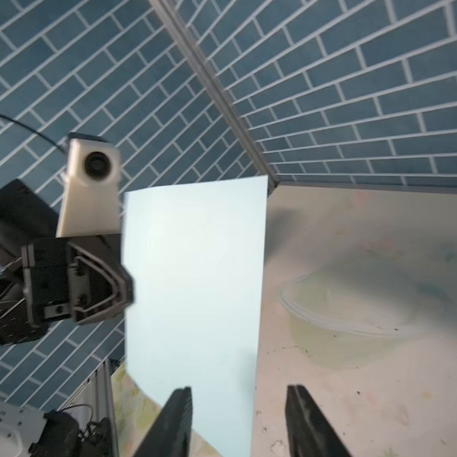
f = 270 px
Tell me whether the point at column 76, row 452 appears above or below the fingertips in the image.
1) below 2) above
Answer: 1)
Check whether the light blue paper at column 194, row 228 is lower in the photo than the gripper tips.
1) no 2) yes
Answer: 1)
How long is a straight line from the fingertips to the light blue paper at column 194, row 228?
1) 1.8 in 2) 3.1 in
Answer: 2)
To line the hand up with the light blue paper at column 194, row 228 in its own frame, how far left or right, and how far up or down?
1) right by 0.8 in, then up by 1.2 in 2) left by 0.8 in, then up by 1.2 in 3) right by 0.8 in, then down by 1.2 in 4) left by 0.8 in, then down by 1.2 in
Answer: 2)
